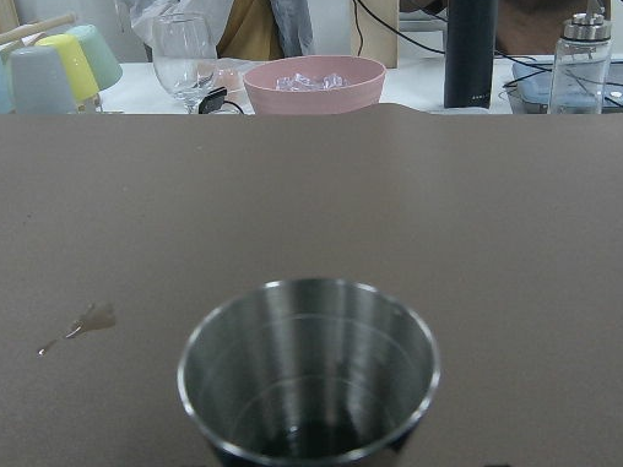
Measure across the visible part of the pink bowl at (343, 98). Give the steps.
Physical span ≈ 17.7 cm
Edges: (244, 85), (382, 85)
Span in pixels = 382 − 244 = 138 px
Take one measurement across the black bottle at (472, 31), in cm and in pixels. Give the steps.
Physical span ≈ 6.8 cm
Edges: (446, 30), (494, 32)
Span in pixels = √((494 − 446)² + (32 − 30)²) = 48 px
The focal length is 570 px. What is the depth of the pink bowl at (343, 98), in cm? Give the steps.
Distance = focal length × physical span ÷ span in pixels = 570 × 17.7 ÷ 138 = 73.1 cm
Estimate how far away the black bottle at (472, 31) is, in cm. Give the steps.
Distance = focal length × physical span ÷ span in pixels = 570 × 6.8 ÷ 48 = 80.8 cm
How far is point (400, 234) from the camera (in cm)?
36.5
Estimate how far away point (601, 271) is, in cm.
31.5
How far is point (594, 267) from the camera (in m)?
0.319
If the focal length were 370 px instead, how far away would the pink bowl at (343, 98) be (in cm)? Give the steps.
Distance = focal length × physical span ÷ span in pixels = 370 × 17.7 ÷ 138 = 47.5 cm
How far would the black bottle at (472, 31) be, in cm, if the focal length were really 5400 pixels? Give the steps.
Distance = focal length × physical span ÷ span in pixels = 5400 × 6.8 ÷ 48 = 765.0 cm
